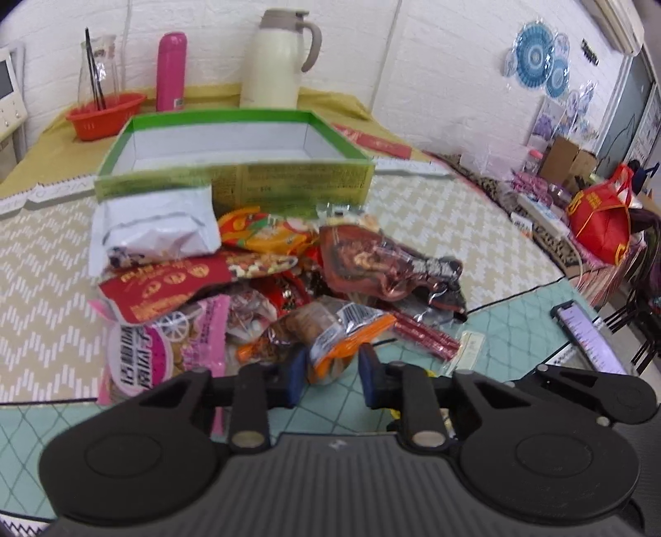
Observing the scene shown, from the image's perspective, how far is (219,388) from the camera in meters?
0.09

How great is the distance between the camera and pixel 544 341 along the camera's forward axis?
10.41 inches

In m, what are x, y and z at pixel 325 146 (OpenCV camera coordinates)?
(-0.022, -0.180, 0.406)

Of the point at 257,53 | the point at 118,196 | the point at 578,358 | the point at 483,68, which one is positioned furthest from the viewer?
the point at 483,68

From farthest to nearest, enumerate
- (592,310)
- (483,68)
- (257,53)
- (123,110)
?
(483,68) → (257,53) → (123,110) → (592,310)

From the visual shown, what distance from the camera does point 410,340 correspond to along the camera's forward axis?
234 mm

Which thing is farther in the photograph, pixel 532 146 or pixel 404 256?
pixel 532 146

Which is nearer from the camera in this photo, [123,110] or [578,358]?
[578,358]

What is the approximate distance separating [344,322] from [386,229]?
21.0 centimetres

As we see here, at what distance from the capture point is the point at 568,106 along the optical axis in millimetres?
1073

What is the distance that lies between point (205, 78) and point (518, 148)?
1.28m

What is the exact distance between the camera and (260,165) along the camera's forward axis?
25.6 centimetres

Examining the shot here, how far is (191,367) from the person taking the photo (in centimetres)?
14.3

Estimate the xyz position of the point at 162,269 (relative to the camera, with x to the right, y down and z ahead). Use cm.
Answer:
(-12.1, -0.3, 18.4)

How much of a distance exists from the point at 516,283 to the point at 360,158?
23.7cm

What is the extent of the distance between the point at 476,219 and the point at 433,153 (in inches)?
26.82

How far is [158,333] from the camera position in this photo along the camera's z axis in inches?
5.29

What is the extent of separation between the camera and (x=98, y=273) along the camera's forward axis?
163 millimetres

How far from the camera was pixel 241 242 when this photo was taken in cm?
23.8

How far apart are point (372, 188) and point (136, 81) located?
607 mm

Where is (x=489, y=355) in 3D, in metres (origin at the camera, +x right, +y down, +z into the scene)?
(0.129, 0.070, 0.239)

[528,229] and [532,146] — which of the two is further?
[532,146]

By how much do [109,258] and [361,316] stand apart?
0.17m
